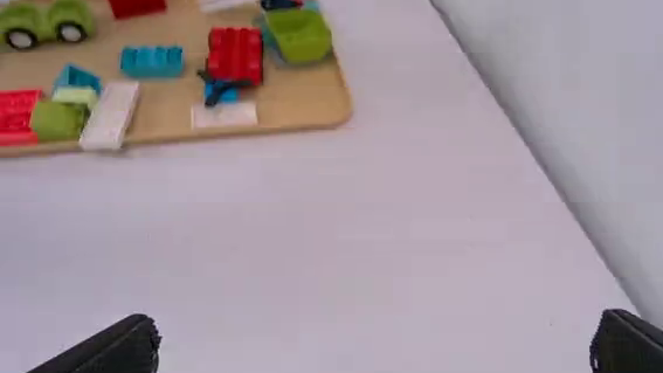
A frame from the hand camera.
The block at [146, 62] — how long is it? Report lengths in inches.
Approximately 2.5 inches.
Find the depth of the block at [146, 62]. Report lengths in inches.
About 19.5 inches.
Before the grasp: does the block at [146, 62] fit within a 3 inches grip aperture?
yes
